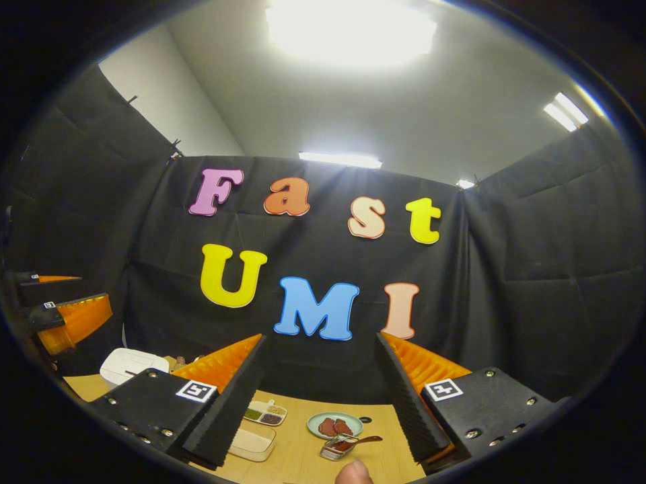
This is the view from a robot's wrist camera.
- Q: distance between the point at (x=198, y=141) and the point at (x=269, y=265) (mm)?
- My estimate is 2434 millimetres.
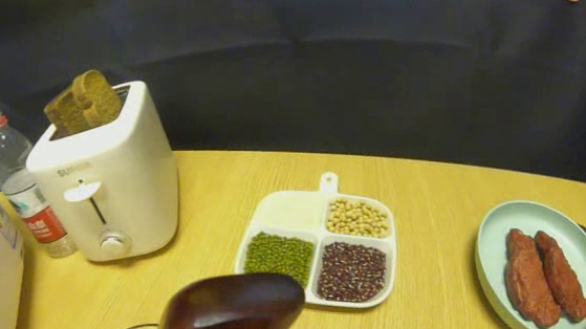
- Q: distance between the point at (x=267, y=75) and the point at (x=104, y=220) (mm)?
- My estimate is 372 millimetres.
